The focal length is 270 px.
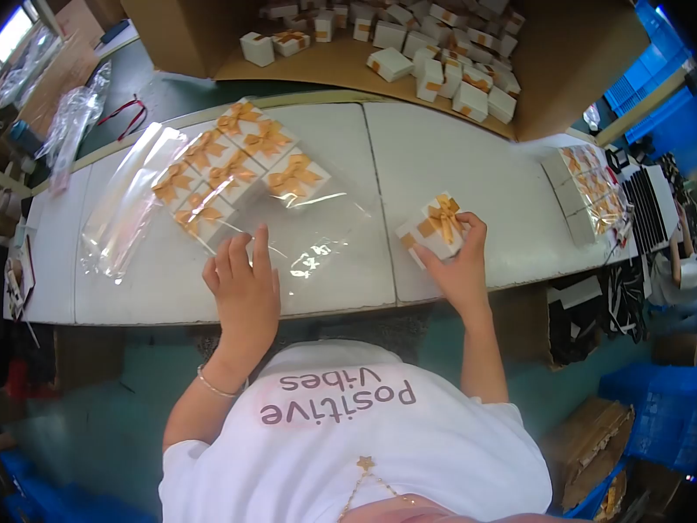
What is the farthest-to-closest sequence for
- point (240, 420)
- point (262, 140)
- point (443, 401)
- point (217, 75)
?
point (217, 75), point (262, 140), point (443, 401), point (240, 420)

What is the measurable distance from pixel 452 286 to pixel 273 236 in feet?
0.89

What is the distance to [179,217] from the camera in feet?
1.07

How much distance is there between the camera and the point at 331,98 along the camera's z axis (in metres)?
0.47

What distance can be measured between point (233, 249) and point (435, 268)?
0.814 ft

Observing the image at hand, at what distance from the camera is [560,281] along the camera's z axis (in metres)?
0.73

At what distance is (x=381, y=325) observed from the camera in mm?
594

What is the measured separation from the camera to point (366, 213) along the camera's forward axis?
42.7cm

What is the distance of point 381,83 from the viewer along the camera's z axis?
469 mm

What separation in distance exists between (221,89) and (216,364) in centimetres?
56.3

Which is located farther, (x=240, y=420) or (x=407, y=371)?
(x=407, y=371)

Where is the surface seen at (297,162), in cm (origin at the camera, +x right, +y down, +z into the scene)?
(-7.0, -13.8, 34.9)

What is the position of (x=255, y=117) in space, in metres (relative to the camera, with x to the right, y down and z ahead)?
(-0.145, -0.228, 0.360)

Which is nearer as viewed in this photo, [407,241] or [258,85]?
[407,241]

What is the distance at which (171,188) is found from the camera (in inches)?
12.94

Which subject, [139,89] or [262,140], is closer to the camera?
[262,140]

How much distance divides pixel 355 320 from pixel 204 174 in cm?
44.3

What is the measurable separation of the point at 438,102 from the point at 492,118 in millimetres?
131

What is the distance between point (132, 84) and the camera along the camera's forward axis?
46.9 cm

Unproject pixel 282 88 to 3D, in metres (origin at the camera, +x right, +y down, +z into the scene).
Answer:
(-0.135, -0.364, 0.464)

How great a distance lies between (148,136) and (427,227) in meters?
0.59

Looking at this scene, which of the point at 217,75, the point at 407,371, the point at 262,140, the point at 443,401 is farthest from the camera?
the point at 217,75

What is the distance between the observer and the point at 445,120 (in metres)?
0.49
